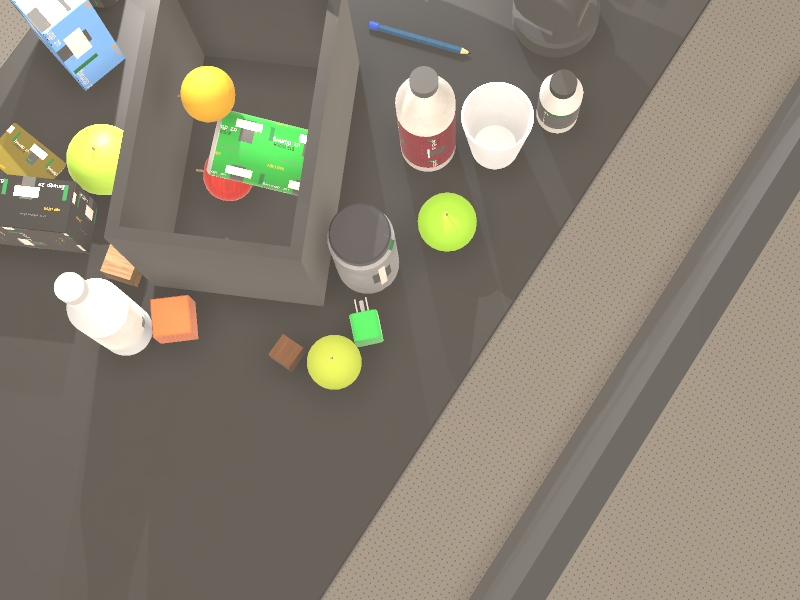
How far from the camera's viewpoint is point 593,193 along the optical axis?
243.8 centimetres

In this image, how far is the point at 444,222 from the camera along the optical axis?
1.450 meters

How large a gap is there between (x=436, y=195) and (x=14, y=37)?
1.402 m

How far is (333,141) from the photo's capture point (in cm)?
141.3

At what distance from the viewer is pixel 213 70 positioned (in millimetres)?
1377

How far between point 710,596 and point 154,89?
1.421 meters

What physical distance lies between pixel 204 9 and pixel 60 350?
0.423 metres

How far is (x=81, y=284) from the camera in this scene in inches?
50.28

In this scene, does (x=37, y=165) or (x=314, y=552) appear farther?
(x=37, y=165)

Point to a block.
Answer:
(287, 352)

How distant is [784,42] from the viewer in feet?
8.148

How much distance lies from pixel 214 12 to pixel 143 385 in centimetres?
42.8

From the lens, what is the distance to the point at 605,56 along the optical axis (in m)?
1.547

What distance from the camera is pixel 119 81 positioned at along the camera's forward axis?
156.7cm

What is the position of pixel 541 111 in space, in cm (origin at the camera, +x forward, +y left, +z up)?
(149.3, -16.3, 21.6)

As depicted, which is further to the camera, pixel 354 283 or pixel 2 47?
pixel 2 47

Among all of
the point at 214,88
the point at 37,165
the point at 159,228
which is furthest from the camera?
the point at 37,165

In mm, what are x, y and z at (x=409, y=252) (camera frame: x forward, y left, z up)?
(1508, -11, 55)
